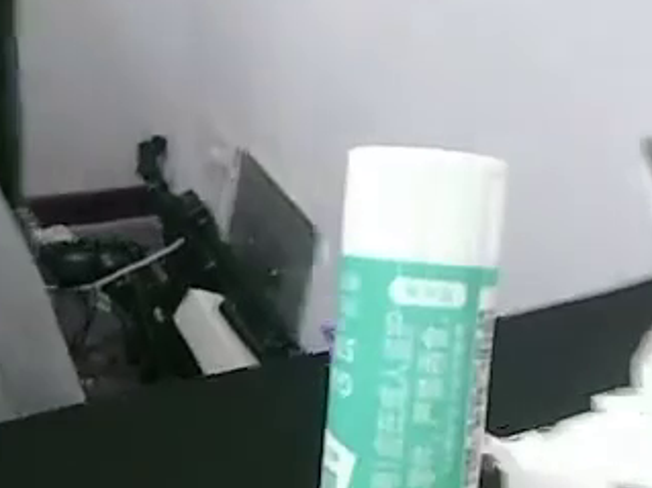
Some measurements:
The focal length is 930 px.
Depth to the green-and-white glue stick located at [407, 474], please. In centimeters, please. approx. 13.6 centimeters
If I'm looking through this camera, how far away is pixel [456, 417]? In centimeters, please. approx. 13.7 centimeters
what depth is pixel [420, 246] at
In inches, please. approx. 5.3 inches
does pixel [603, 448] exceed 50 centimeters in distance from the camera no
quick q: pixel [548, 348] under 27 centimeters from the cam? no
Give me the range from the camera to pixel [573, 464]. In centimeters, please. approx. 22.4 centimeters
